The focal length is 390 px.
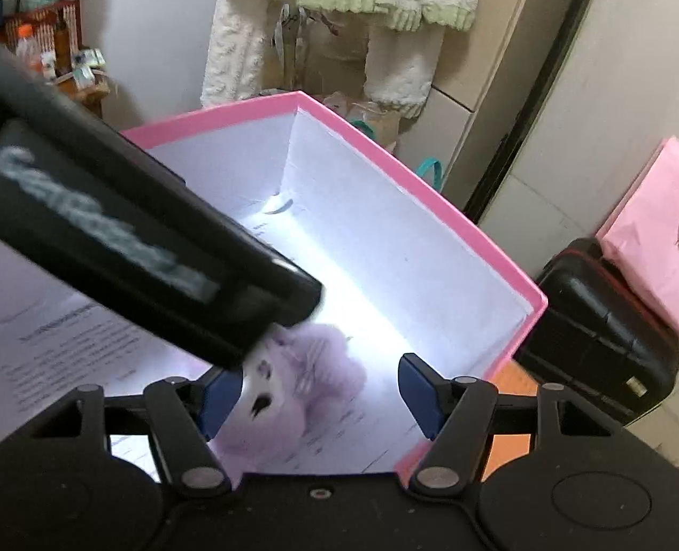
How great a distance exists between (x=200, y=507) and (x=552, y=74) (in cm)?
87.0

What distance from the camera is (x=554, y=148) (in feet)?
2.362

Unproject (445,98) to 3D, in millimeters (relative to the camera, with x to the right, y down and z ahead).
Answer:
(286, -469, 962)

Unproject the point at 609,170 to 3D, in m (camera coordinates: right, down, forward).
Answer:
(0.550, -0.209, 0.650)

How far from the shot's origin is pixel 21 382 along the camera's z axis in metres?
0.181

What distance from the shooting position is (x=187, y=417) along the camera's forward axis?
7.8 centimetres

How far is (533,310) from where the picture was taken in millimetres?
181

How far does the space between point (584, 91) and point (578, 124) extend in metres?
0.072

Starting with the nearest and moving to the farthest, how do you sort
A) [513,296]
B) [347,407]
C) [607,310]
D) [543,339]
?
[513,296]
[347,407]
[607,310]
[543,339]

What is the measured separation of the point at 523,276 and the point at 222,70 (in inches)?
27.75

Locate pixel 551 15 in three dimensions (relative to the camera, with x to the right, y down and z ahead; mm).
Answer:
(547, -653, 740)

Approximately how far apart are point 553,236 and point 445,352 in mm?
720

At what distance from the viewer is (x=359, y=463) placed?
0.707 feet

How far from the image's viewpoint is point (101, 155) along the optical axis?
72mm

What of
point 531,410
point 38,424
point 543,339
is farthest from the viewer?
point 543,339

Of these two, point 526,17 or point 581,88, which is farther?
point 526,17

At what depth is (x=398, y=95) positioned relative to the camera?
0.952 meters

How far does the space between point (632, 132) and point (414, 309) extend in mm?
685

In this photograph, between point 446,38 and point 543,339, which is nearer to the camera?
point 543,339

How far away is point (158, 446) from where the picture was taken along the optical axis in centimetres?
6.4

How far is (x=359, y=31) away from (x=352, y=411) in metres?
1.059

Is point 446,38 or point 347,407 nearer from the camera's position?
point 347,407

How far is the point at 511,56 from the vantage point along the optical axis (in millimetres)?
807
